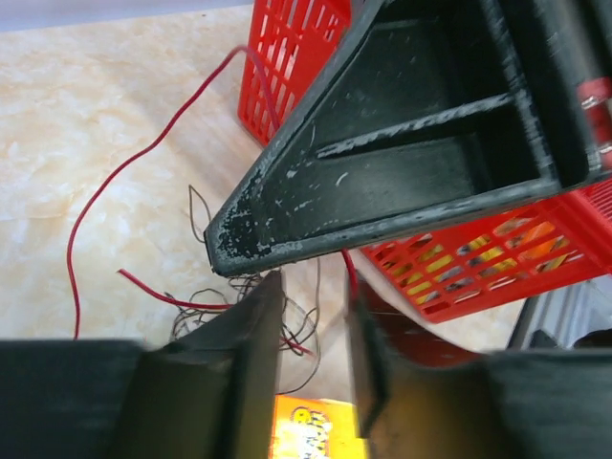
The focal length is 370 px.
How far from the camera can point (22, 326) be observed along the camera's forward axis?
0.964 ft

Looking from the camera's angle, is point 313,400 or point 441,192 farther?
point 313,400

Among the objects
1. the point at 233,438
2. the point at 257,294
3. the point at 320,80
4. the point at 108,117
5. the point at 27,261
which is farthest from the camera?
the point at 108,117

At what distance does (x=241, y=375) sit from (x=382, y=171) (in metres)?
0.058

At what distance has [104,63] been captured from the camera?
474 mm

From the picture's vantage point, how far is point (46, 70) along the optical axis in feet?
1.415

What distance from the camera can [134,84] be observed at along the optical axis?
47.5 centimetres

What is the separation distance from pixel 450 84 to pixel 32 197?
1.283ft

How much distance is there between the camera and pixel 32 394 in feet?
0.103

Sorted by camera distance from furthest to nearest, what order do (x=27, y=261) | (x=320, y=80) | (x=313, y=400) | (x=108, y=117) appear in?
1. (x=108, y=117)
2. (x=27, y=261)
3. (x=313, y=400)
4. (x=320, y=80)

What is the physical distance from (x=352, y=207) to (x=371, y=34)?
0.047 metres

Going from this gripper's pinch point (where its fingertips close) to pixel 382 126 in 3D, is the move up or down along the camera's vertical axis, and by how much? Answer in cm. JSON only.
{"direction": "up", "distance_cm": 4.6}

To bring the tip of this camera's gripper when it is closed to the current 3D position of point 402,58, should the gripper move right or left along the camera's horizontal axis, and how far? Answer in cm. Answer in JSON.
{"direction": "right", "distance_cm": 2.3}

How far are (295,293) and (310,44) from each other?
0.837 ft

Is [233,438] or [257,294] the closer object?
[233,438]

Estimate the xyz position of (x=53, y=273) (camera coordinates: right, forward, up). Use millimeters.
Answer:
(-225, 322, -38)

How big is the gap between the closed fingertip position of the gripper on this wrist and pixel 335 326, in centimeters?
27.7

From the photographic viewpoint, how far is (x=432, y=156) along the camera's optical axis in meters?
0.095

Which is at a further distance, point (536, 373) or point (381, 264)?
point (381, 264)

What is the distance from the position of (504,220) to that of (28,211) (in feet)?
1.407

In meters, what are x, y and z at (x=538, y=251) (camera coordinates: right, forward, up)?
(0.196, 0.318, -0.018)

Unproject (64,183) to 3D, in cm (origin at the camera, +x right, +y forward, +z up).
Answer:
(-24.6, 36.9, 4.7)

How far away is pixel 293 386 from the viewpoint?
357mm

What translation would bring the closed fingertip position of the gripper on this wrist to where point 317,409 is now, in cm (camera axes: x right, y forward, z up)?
(0.4, 13.8, -12.0)

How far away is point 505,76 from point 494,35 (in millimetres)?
10

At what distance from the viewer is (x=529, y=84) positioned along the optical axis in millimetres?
85

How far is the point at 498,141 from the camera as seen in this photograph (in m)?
0.091
